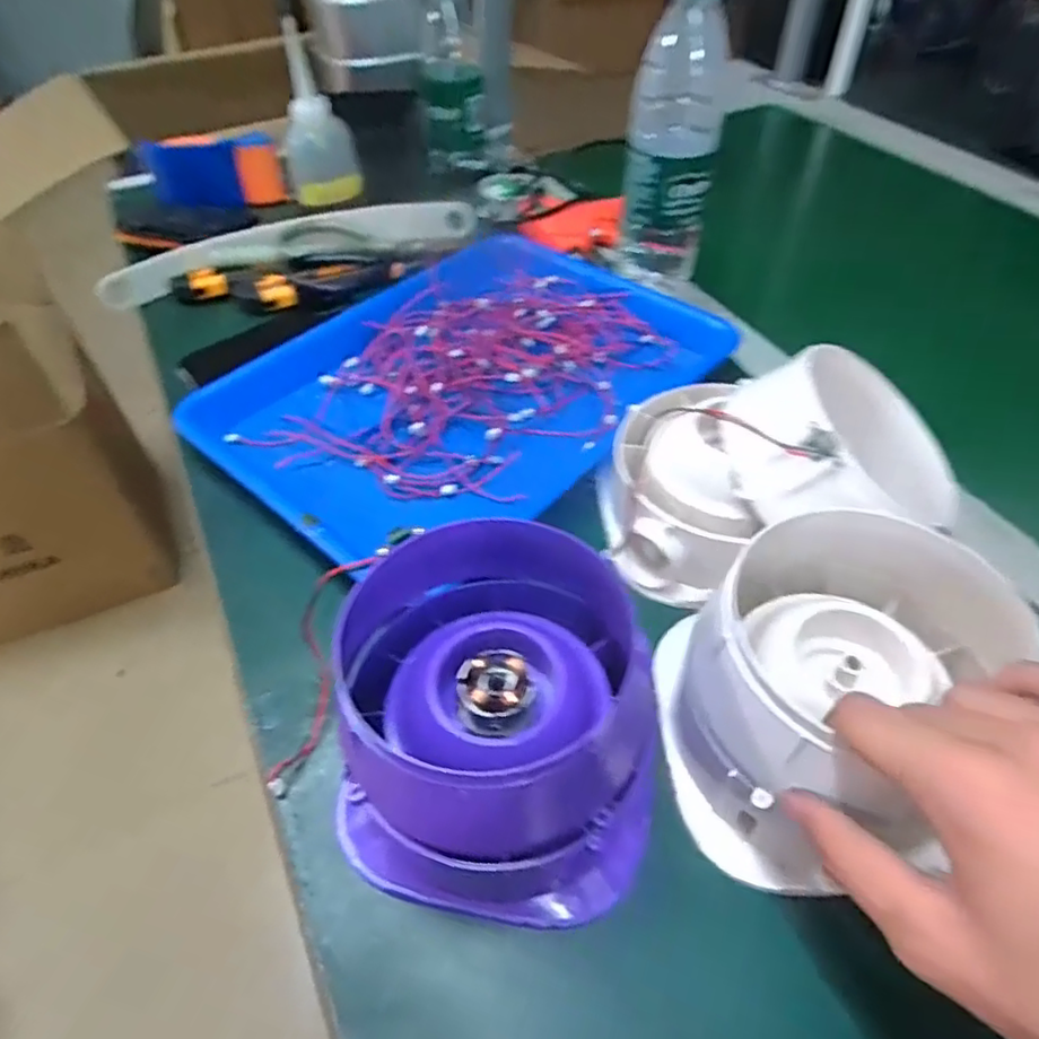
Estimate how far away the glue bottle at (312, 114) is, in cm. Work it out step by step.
Endpoints: (284, 14), (332, 206)
True span ≈ 17.0 cm
Span in pixels = √((332 - 284)² + (206 - 14)²) = 198 px
Focal length ≈ 700 px
Depth = focal length · true span / span in pixels = 700 · 17.0 / 198 = 60.1 cm
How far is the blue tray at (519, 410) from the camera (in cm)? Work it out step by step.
Endpoints: (176, 427), (736, 336)
True span ≈ 40.7 cm
Span in pixels = √((736 - 176)² + (427 - 336)²) = 567 px
Depth = focal length · true span / span in pixels = 700 · 40.7 / 567 = 50.2 cm
